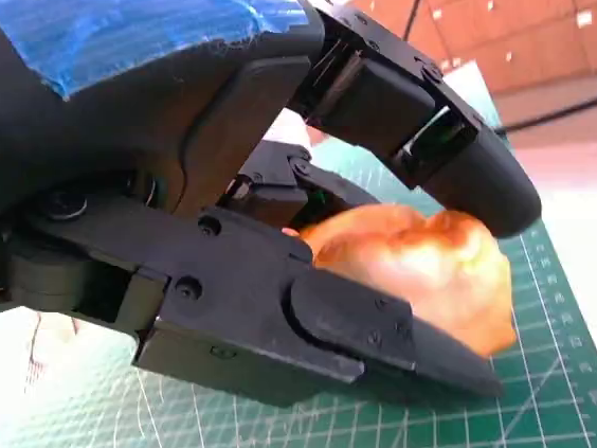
Camera-to-pixel [148, 148] range? Report lengths in centimetres.

6.9 centimeters

Camera-to-pixel [129, 390] range? Report lengths in centimetres.

25.9 centimeters

Camera-to-pixel [410, 415] range? Report lengths in centimetres.

13.2 centimeters

Camera-to-pixel [583, 387] range? Report lengths in centimetres.

11.0 centimeters

Camera-to-pixel [343, 410] range? Report lengths in centimetres.

14.9 centimeters

